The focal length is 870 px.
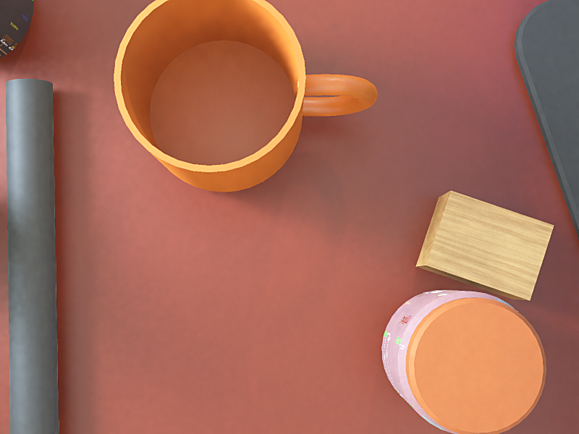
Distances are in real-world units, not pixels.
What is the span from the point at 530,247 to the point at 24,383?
269mm

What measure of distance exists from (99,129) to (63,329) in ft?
0.367

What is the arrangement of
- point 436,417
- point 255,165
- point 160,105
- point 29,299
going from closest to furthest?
1. point 436,417
2. point 255,165
3. point 29,299
4. point 160,105

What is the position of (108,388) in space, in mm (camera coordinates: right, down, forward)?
(-99, 94, 475)

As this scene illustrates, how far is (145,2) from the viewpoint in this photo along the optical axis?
1.612ft

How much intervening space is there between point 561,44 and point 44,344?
12.68 inches

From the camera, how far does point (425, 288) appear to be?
0.480 meters

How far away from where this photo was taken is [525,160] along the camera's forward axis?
48.5cm

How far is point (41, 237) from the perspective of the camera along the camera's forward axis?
0.459 metres

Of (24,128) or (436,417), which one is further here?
(24,128)

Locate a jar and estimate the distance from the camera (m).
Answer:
[465, 361], 0.383 m

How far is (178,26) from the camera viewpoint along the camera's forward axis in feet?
1.449

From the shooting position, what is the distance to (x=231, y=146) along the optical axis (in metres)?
0.481

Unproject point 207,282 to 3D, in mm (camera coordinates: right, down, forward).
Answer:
(-45, 36, 480)

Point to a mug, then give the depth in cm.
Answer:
[223, 90], 48.4 cm

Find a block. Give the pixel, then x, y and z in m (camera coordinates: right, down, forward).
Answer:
(485, 246), at (0.100, 0.015, 0.445)

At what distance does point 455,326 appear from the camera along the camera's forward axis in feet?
1.261

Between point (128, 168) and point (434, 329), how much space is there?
7.82 inches

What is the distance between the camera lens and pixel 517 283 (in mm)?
444
